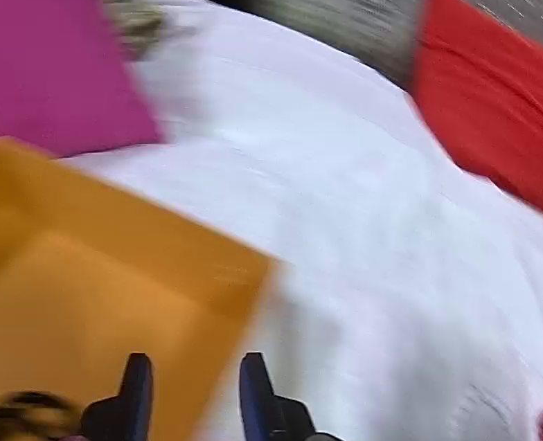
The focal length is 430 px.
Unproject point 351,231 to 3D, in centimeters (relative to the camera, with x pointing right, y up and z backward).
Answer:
(7.2, -0.9, -37.9)

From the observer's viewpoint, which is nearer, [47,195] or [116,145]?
[47,195]

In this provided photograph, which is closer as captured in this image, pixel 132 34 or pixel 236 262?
pixel 236 262

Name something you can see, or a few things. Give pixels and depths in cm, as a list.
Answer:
- orange box [26, 226]: 25.4 cm
- white bedspread [331, 232]: 35.9 cm

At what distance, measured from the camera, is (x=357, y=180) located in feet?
1.511

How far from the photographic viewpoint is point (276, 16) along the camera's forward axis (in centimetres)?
91.0

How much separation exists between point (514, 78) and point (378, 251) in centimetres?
66.1

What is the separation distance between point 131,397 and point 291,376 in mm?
162

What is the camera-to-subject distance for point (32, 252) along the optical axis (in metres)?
0.240

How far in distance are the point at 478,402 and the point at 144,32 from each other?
1.603 feet

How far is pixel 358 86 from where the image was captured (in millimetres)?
553

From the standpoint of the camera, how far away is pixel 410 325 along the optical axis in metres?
0.308

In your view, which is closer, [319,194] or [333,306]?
[333,306]

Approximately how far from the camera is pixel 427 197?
476 millimetres

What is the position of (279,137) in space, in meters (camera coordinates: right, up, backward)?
(0.011, 0.097, -0.493)

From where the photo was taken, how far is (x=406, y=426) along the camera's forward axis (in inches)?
9.47

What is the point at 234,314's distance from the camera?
0.793ft

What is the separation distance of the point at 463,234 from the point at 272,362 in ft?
1.058
